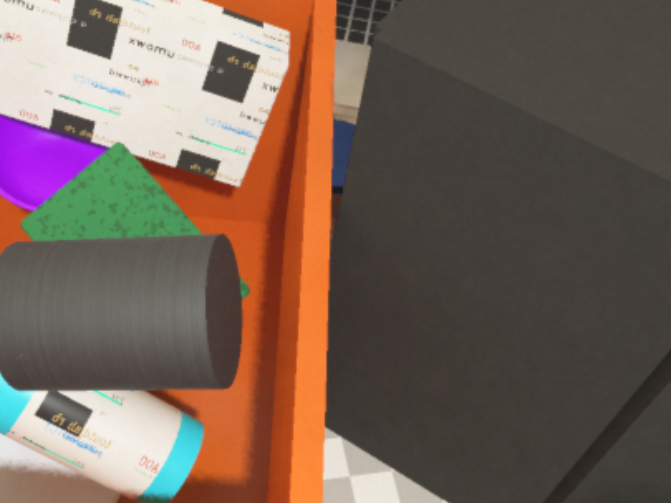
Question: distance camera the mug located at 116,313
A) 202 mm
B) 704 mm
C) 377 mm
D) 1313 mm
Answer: C

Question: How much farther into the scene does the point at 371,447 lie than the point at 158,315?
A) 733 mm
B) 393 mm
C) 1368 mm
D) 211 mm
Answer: D

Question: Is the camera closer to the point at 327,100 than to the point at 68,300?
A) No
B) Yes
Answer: A

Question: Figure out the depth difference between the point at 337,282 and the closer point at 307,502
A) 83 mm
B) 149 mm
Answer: B

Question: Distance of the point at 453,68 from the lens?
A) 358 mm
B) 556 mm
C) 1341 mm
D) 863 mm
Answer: A

